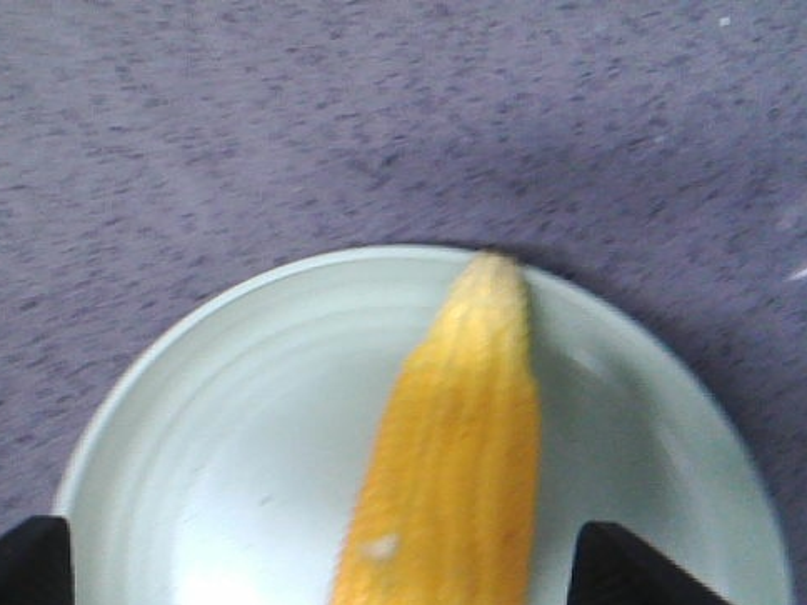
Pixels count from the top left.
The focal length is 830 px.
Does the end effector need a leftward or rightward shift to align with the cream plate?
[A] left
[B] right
[A]

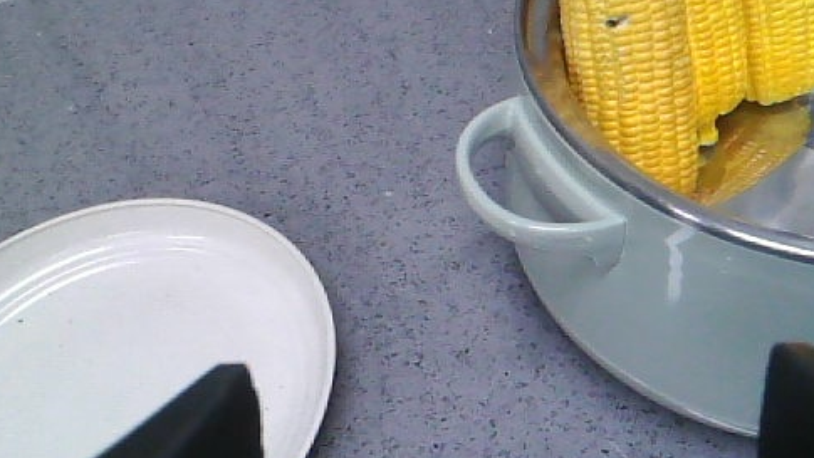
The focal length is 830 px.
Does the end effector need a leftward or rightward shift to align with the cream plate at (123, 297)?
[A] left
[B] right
[A]

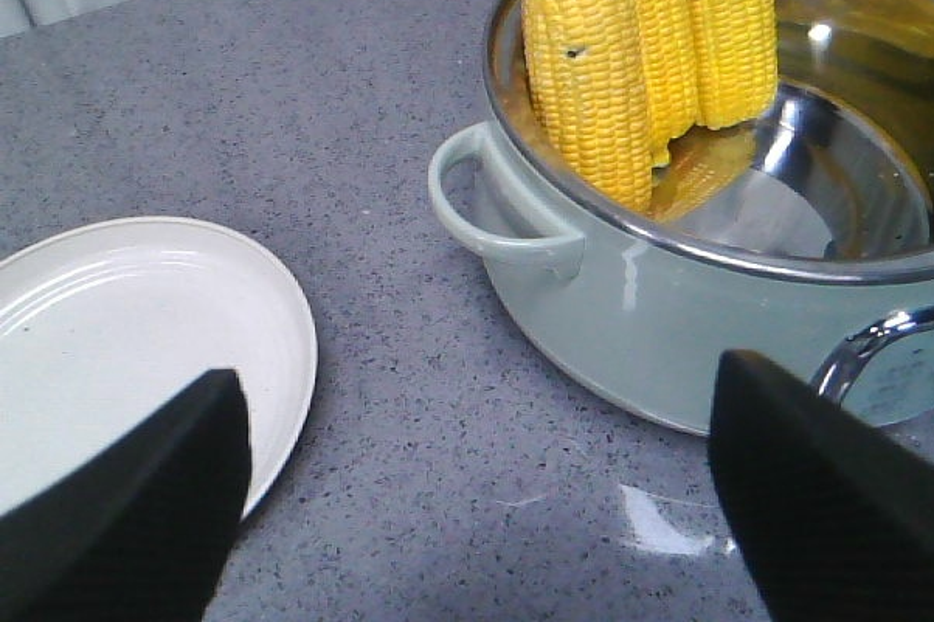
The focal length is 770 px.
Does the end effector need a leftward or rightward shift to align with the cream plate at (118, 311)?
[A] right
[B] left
[B]

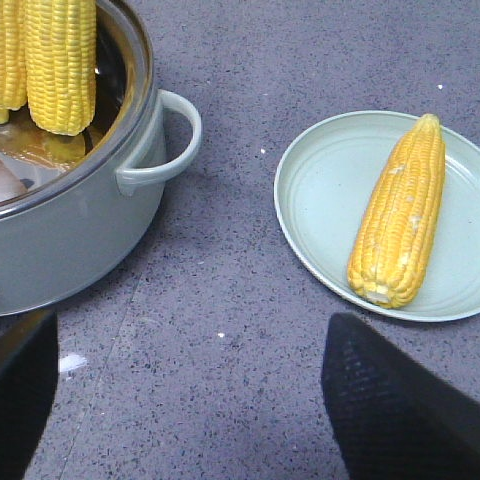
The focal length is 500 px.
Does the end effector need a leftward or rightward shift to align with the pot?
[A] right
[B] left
[B]

